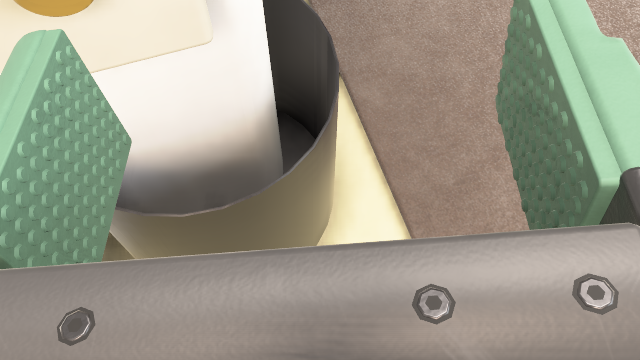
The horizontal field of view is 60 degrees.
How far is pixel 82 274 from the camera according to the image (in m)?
0.072

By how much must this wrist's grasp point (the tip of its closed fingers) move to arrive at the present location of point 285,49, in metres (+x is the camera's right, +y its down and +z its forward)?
(-0.040, -0.146, 0.595)

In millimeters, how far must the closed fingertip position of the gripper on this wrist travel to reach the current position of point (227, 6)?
355

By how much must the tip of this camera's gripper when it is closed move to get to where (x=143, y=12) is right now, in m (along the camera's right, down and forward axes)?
(-0.113, -0.087, 0.242)

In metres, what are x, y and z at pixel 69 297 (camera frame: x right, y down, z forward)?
(-0.032, 0.015, 0.070)

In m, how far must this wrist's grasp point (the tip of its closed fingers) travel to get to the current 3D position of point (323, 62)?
0.532

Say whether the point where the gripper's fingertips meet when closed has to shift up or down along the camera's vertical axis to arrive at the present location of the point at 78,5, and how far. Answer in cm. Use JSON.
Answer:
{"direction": "up", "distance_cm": 7.4}

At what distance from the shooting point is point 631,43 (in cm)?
92.8

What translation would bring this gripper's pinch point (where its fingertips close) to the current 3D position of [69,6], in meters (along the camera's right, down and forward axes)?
(-0.137, -0.073, 0.186)

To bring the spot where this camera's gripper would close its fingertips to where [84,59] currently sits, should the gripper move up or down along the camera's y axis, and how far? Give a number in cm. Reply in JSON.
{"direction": "up", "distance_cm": 5.9}

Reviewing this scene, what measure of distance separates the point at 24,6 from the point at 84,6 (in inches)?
1.21

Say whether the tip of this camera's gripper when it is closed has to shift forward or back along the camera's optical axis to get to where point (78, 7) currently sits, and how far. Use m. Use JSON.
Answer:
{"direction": "forward", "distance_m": 0.188}

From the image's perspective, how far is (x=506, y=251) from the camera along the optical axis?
6.6 cm

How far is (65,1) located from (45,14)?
0.048 feet

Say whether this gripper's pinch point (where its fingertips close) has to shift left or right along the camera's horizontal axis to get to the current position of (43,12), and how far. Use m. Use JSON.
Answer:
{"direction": "left", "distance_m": 0.151}

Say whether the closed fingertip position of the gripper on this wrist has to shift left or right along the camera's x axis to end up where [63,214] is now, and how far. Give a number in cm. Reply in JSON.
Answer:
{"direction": "left", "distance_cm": 4.6}

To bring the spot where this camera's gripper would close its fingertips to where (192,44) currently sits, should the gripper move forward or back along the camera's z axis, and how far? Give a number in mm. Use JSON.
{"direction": "forward", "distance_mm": 283}

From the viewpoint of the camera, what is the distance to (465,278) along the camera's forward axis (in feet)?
0.211

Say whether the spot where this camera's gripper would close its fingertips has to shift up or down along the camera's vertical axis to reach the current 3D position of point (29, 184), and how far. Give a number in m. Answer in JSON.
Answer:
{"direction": "down", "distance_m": 0.027}
